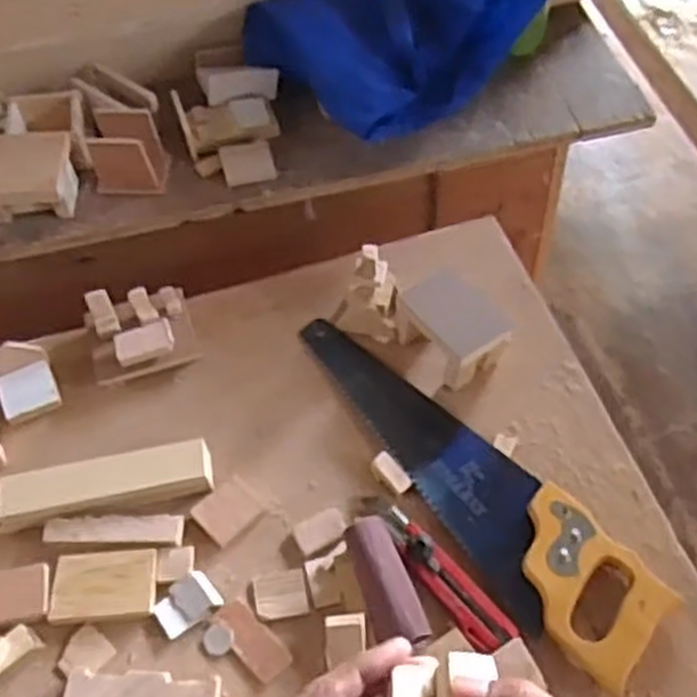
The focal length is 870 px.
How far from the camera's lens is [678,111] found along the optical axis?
1.732m

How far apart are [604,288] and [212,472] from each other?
123.3cm

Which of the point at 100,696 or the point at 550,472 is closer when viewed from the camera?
the point at 100,696

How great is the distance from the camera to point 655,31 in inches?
85.52

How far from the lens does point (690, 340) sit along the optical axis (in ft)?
5.608

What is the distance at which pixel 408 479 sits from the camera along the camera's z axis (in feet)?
2.369

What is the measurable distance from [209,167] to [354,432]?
33.9cm

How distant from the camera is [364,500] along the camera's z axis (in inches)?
28.24

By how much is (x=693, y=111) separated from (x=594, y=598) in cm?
132.8

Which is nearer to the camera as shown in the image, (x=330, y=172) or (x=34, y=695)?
(x=34, y=695)

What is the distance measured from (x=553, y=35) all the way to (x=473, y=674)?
33.73 inches

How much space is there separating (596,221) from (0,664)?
153.8 cm

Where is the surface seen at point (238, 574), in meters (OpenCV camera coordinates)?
(-0.087, 0.179, 0.687)

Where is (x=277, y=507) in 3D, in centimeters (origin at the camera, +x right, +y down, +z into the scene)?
(-5.8, 13.2, 71.9)

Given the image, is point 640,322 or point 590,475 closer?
point 590,475

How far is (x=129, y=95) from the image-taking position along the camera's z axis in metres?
0.924

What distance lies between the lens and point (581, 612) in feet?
2.142

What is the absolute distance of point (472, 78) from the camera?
0.873 meters

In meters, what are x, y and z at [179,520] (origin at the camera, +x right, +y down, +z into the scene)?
(-0.136, 0.139, 0.704)

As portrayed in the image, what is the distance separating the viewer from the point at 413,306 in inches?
30.84

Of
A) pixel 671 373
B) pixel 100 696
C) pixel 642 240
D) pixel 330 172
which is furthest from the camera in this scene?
pixel 642 240

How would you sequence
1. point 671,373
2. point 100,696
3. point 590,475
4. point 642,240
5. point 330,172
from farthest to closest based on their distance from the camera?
point 642,240 → point 671,373 → point 330,172 → point 590,475 → point 100,696

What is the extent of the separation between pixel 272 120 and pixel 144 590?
512mm
